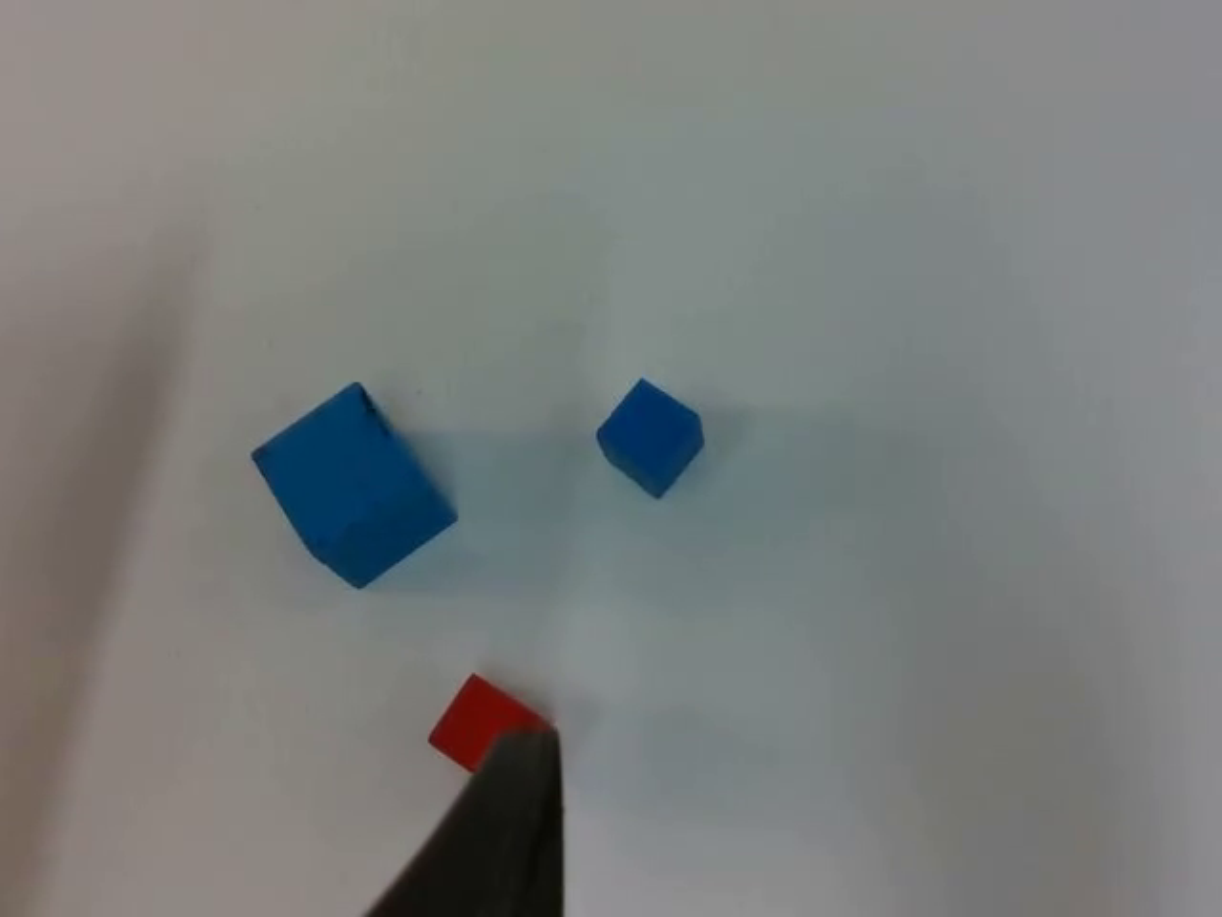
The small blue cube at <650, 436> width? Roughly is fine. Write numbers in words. Thirty-six millimetres.
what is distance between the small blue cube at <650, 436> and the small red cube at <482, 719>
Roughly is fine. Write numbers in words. One hundred twenty millimetres.
